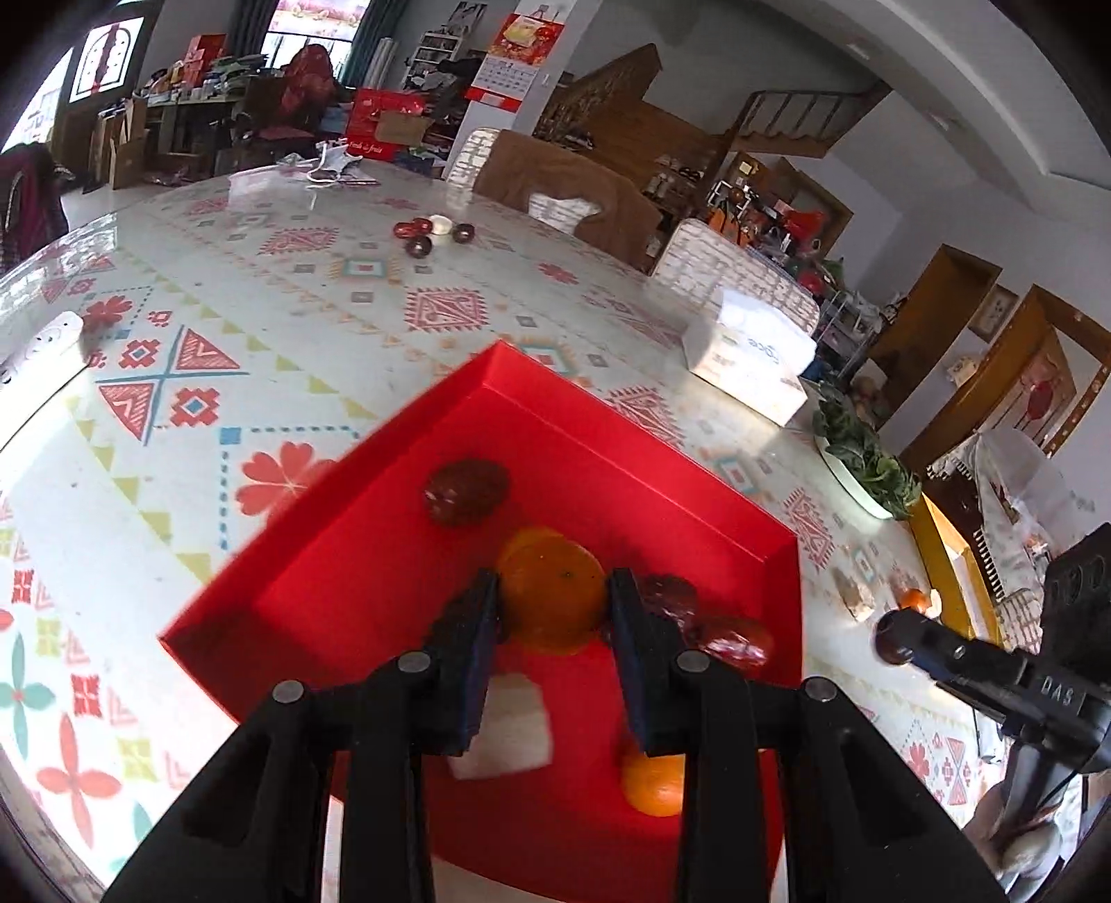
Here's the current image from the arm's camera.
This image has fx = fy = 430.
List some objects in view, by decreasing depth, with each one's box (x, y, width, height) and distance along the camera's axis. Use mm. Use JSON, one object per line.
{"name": "white wicker chair", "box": [651, 219, 168, 115], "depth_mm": 806}
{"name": "white wicker chair", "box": [445, 127, 156, 108], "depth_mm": 785}
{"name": "brown cloth", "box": [474, 130, 187, 138], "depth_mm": 744}
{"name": "white plate", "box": [815, 436, 78, 84], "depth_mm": 434}
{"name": "white block", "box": [683, 318, 124, 108], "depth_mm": 406}
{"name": "white tissue pack", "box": [683, 288, 133, 138], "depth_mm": 405}
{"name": "green leafy vegetable", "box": [813, 385, 108, 135], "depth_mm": 396}
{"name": "red tray", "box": [163, 343, 638, 560], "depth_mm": 153}
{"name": "white block", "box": [447, 674, 106, 106], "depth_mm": 112}

